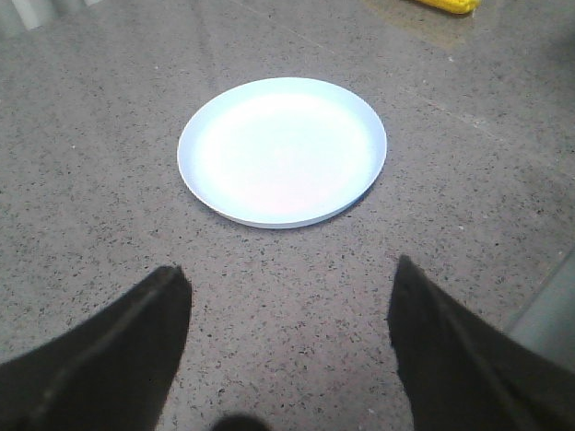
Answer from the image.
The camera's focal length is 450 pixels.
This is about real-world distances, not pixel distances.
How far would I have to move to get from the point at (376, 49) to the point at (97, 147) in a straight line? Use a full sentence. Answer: Taking depth into account, the point at (376, 49) and the point at (97, 147) are 31.7 cm apart.
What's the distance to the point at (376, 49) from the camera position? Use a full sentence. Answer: Relative to the camera, the point at (376, 49) sits at a depth of 50.6 cm.
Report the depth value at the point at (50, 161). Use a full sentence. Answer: Along the camera's viewing axis, the point at (50, 161) is 42.9 cm out.
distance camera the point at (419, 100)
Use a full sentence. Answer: The camera is separated from the point at (419, 100) by 44.6 cm.
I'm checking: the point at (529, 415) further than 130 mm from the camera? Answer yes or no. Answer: No.
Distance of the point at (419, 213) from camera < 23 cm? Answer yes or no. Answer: No.
